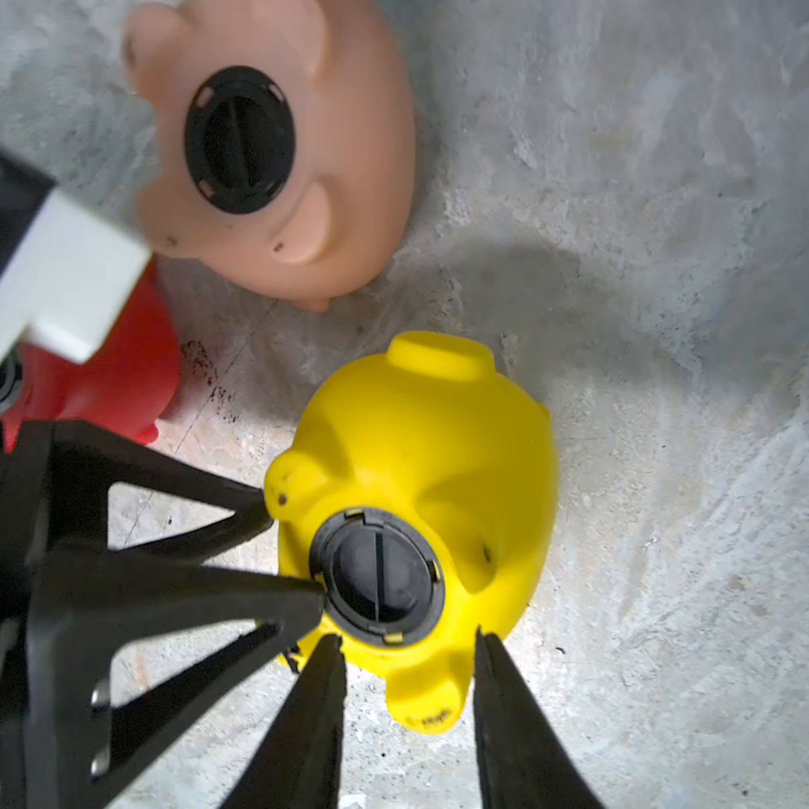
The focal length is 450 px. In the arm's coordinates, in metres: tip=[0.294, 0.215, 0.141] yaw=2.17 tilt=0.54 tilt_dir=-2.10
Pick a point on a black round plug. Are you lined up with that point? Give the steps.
Black round plug: at (377, 574)
Where the gripper would land: (436, 580)
Error right in the picture ~ -0.020 m
Error up in the picture ~ -0.001 m
Picture right, in the arm's axes = (cos(yaw), sin(yaw)) = (cos(2.17), sin(2.17)) = (-0.564, 0.826)
Picture up, in the arm's axes = (-sin(yaw), cos(yaw)) = (-0.826, -0.564)
Move = error right * picture right + error up * picture up = -0.020 * (-0.564, 0.826) + (-0.001) * (-0.826, -0.564) = (0.012, -0.016) m
Goal = tip + move = (0.294, 0.215) + (0.012, -0.016) = (0.306, 0.199) m
Distance to move = sqrt(0.012**2 + (-0.016)**2) = 0.02000 m
Lined up (within 0.02 m)? 0.02000 >= 0.02, so no
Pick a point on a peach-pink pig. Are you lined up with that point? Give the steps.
Peach-pink pig: at (341, 176)
Where the gripper would land: (436, 580)
Error right in the picture ~ -0.035 m
Error up in the picture ~ 0.123 m
Picture right, in the arm's axes = (cos(yaw), sin(yaw)) = (cos(2.17), sin(2.17)) = (-0.564, 0.826)
Picture up, in the arm's axes = (-sin(yaw), cos(yaw)) = (-0.826, -0.564)
Move = error right * picture right + error up * picture up = -0.035 * (-0.564, 0.826) + 0.123 * (-0.826, -0.564) = (-0.082, -0.098) m
Goal = tip + move = (0.294, 0.215) + (-0.082, -0.098) = (0.212, 0.117) m
Distance to move = sqrt((-0.082)**2 + (-0.098)**2) = 0.128 m
Lined up (within 0.02 m)? 0.128 >= 0.02, so no
